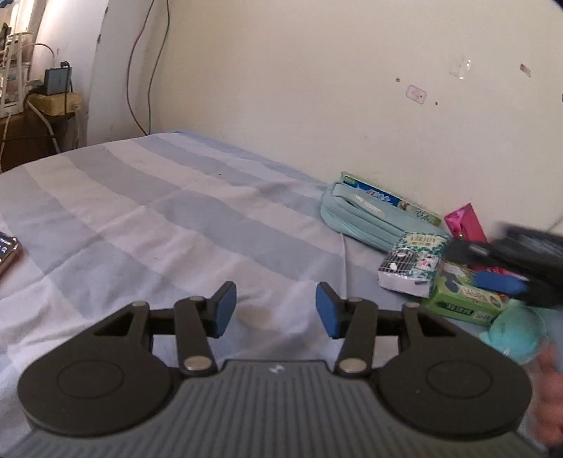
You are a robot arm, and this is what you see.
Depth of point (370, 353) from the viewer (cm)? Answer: 6.4cm
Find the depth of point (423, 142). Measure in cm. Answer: 38.1cm
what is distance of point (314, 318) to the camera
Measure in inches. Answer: 7.0in
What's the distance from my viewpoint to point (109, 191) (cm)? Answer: 24.0cm
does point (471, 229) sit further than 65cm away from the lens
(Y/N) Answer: N
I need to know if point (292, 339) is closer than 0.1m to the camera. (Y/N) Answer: N
